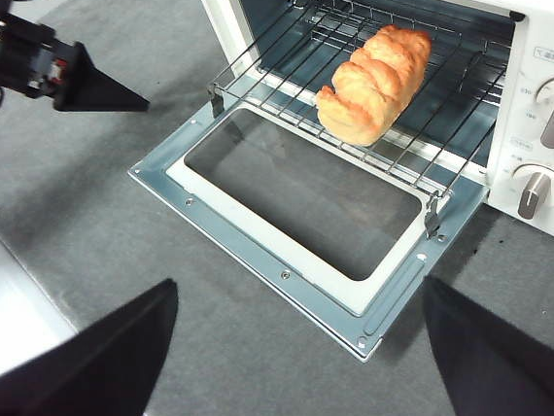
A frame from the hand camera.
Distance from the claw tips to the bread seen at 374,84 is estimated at 233 millimeters.
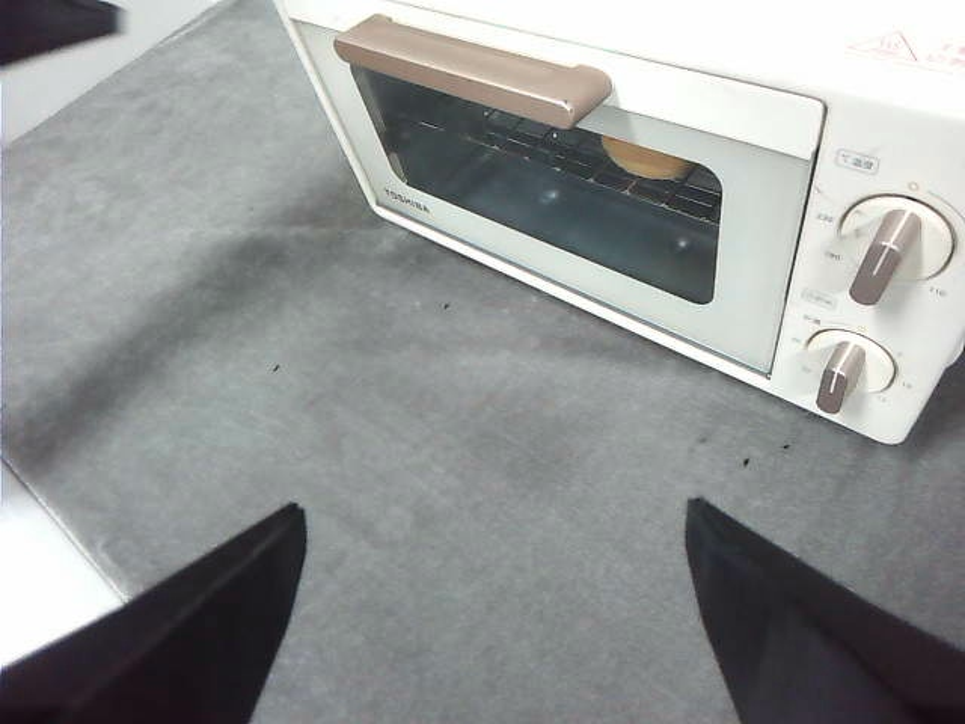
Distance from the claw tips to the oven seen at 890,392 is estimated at 242 millimeters.
